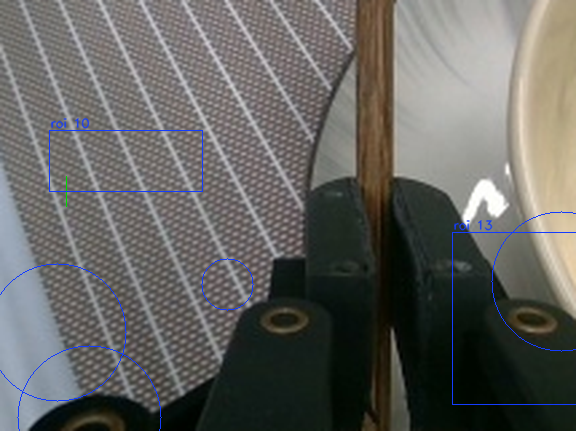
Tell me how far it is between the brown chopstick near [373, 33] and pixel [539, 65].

Roughly 2.6 cm

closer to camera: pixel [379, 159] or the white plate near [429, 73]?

Pixel [379, 159]

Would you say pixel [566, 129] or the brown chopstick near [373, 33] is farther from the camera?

Pixel [566, 129]

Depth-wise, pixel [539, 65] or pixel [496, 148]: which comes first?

Pixel [539, 65]

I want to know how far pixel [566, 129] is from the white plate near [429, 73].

Roughly 4.2 cm

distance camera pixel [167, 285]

Roughly 16.5 cm

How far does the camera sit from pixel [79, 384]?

Roughly 16.1 cm

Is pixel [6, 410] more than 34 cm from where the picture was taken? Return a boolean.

False

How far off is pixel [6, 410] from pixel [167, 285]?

Roughly 5.4 cm

